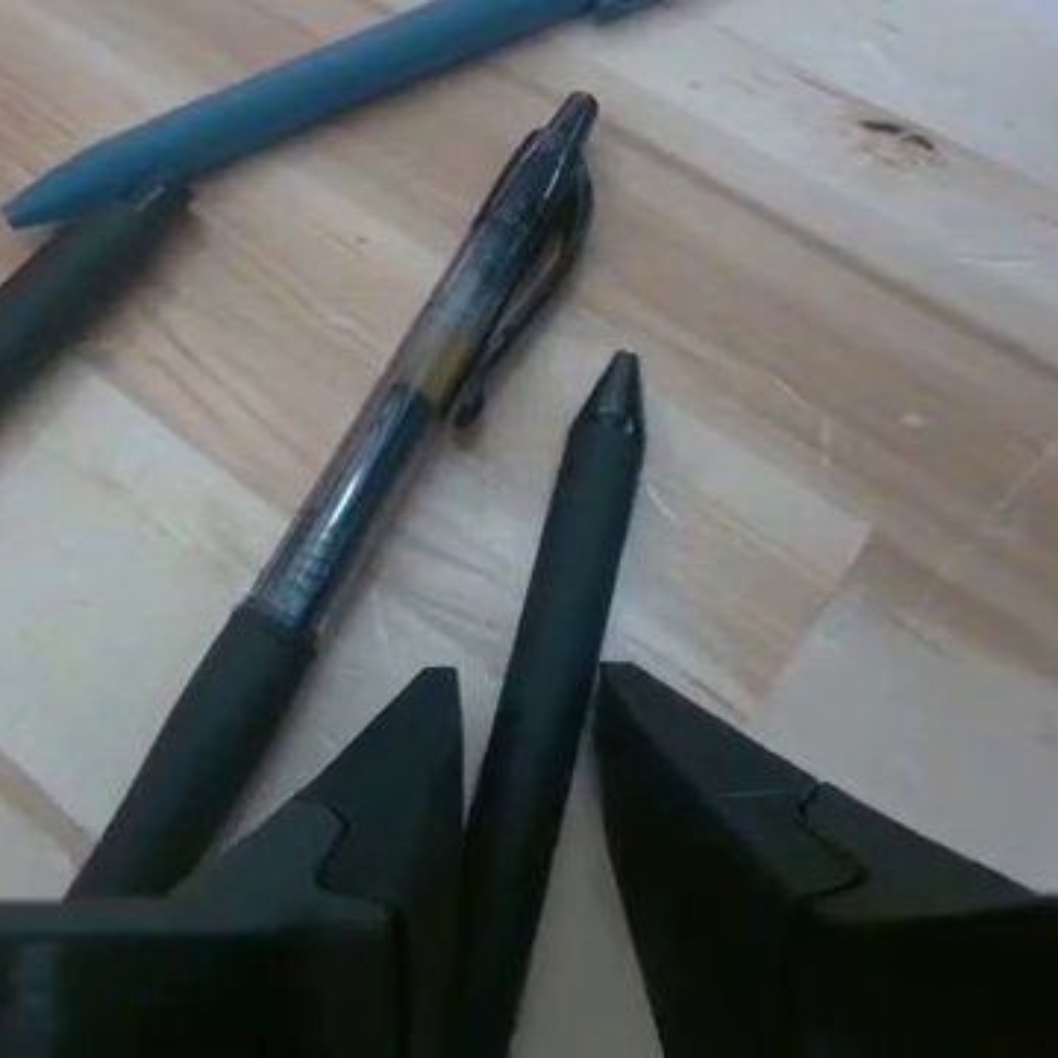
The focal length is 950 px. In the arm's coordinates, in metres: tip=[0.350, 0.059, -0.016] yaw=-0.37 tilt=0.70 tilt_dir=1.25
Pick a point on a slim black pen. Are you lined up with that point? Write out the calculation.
Slim black pen: pixel (574, 545)
Going straight down, the gripper lands at: (532, 693)
Offset right in the picture ≈ 0.006 m
Offset up in the picture ≈ 0.017 m
Picture right, in the arm's axes = (cos(yaw), sin(yaw)) = (cos(-0.37), sin(-0.37)) = (0.932, -0.362)
Picture up, in the arm's axes = (-sin(yaw), cos(yaw)) = (0.362, 0.932)
Move = offset right × picture right + offset up × picture up = 0.006 × (0.932, -0.362) + 0.017 × (0.362, 0.932) = (0.012, 0.014) m
New position = tip + move = (0.350, 0.059) + (0.012, 0.014) = (0.362, 0.073) m
Distance to move = √(0.012² + 0.014²) = 0.018 m
Lined up (within 0.02 m)? 0.018 < 0.02, so yes
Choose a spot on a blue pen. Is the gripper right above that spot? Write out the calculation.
Blue pen: pixel (333, 80)
Going straight down, the gripper lands at: (532, 693)
Offset right in the picture ≈ -0.026 m
Offset up in the picture ≈ 0.093 m
Picture right, in the arm's axes = (cos(yaw), sin(yaw)) = (cos(-0.37), sin(-0.37)) = (0.932, -0.362)
Picture up, in the arm's axes = (-sin(yaw), cos(yaw)) = (0.362, 0.932)
Move = offset right × picture right + offset up × picture up = -0.026 × (0.932, -0.362) + 0.093 × (0.362, 0.932) = (0.009, 0.096) m
New position = tip + move = (0.350, 0.059) + (0.009, 0.096) = (0.359, 0.155) m
Distance to move = √(0.009² + 0.096²) = 0.096 m
Lined up (within 0.02 m)? 0.096 ≥ 0.02, so no
